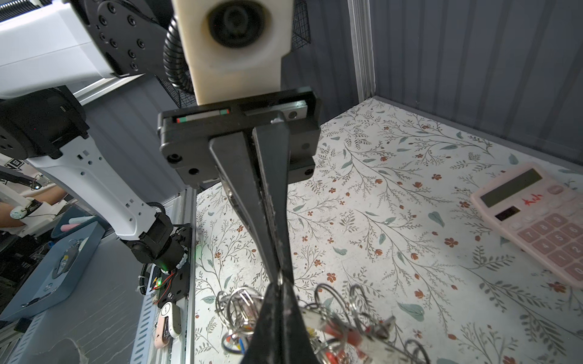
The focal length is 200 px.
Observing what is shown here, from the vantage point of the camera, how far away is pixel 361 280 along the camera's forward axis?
13.40 inches

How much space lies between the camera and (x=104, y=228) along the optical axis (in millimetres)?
761

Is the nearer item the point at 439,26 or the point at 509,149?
the point at 509,149

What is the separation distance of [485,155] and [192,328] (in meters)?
0.664

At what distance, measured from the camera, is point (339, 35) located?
675 mm

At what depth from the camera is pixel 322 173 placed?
55.8 cm

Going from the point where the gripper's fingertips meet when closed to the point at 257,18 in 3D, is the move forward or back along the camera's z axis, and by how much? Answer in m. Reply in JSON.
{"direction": "back", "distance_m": 0.026}

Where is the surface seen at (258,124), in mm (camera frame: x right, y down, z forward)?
(-13, -28, 117)

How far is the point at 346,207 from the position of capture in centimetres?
45.2

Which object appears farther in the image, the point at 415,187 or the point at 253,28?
the point at 415,187

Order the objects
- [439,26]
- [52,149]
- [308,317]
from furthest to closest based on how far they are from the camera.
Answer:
[439,26] → [52,149] → [308,317]

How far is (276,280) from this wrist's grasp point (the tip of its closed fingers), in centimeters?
0.5

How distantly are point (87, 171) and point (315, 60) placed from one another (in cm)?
66.5

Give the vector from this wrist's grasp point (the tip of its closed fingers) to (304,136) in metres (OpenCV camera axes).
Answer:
(0.017, -0.078, 0.049)

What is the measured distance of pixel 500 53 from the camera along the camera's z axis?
1.283 ft

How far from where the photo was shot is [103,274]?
1.948 ft

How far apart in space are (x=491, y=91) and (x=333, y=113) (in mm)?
449

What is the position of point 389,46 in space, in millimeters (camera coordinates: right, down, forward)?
(331, -373, 619)

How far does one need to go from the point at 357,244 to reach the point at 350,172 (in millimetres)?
192

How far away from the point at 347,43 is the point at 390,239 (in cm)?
62.8

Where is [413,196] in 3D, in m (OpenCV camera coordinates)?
(0.268, 0.036, 0.412)

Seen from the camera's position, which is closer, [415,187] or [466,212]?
[466,212]

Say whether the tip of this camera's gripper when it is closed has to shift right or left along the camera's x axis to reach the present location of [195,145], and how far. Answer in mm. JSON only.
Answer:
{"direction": "left", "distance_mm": 47}

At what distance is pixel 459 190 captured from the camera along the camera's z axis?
385 millimetres

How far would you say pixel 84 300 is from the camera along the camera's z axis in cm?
54.5

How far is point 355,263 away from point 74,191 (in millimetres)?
498

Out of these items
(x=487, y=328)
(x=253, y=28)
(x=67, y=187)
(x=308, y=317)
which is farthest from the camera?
(x=67, y=187)
